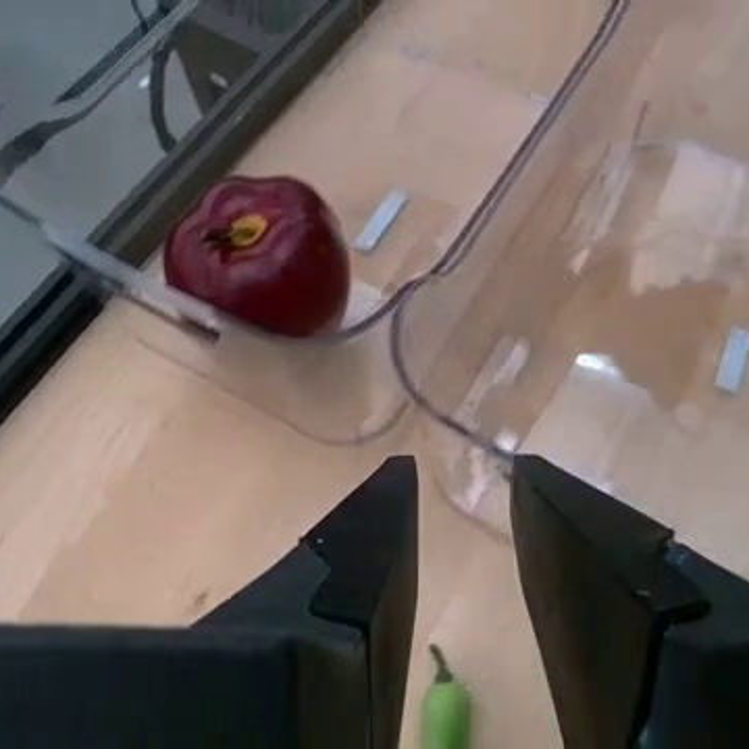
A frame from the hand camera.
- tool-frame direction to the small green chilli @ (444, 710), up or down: down
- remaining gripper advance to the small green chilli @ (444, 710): 0.09 m
